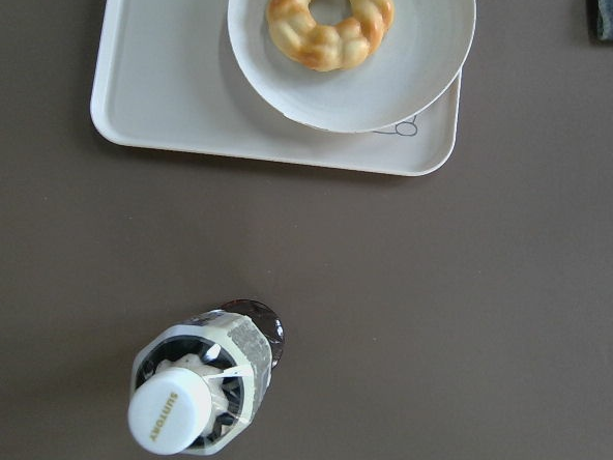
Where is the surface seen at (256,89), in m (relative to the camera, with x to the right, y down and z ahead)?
(-0.040, -0.113, 0.383)

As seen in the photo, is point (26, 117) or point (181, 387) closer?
point (181, 387)

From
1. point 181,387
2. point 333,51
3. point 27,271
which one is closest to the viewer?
point 181,387

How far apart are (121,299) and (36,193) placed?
120 millimetres

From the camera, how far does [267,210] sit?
40.4 cm

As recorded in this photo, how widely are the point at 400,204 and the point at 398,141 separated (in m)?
0.053

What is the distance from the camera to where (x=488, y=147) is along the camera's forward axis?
1.318 ft

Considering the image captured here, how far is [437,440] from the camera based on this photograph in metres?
0.386

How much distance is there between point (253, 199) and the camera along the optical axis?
405 millimetres

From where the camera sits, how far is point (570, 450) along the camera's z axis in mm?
382

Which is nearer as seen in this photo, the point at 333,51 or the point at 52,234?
the point at 333,51

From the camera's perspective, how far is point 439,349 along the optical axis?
1.283 ft

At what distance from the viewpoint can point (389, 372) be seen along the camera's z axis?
391mm

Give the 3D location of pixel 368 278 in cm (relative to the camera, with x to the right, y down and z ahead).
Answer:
(5.1, 4.0, 39.7)

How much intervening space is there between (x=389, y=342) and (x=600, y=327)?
16.8cm

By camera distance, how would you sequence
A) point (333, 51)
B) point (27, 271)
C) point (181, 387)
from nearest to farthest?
point (181, 387)
point (333, 51)
point (27, 271)

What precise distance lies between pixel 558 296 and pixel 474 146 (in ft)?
0.458

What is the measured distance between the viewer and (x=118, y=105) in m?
0.414

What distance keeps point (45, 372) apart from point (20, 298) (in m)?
0.066

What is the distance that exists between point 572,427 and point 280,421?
233 millimetres

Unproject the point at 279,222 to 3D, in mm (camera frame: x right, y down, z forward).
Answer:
(-23, -7, 403)

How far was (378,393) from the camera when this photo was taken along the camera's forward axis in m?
0.390
